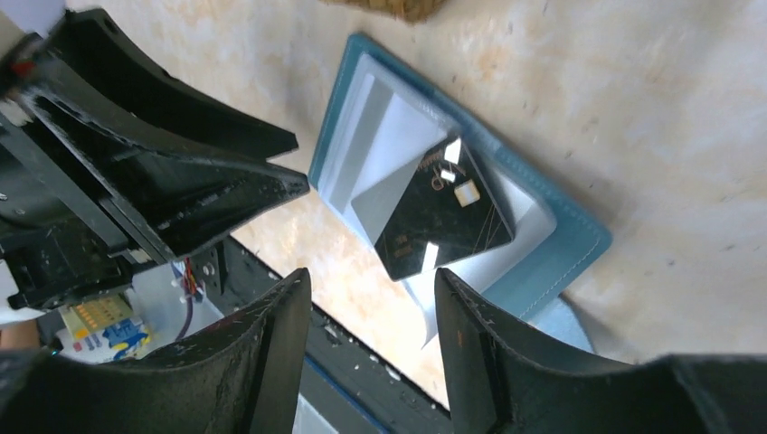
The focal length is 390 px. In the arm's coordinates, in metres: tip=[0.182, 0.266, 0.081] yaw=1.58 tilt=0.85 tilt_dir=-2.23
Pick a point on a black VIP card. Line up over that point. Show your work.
Black VIP card: pixel (446, 225)
Spot straight below the gripper: (452, 230)
Gap right in the picture ≈ -0.004 m
Gap up in the picture ≈ 0.001 m
Picture right, in the arm's axes = (cos(yaw), sin(yaw)) = (cos(1.58), sin(1.58)) = (-0.009, 1.000)
Picture up, in the arm's axes = (-sin(yaw), cos(yaw)) = (-1.000, -0.009)
Move = gap right * picture right + gap up * picture up = -0.004 * (-0.009, 1.000) + 0.001 * (-1.000, -0.009) = (-0.001, -0.004) m
Goal = tip + move = (0.182, 0.266) + (-0.001, -0.004) = (0.181, 0.262) m
Distance to move = sqrt((-0.001)^2 + (-0.004)^2) = 0.004 m
Lined up to begin with (within 0.02 m)? 0.004 < 0.02, so yes
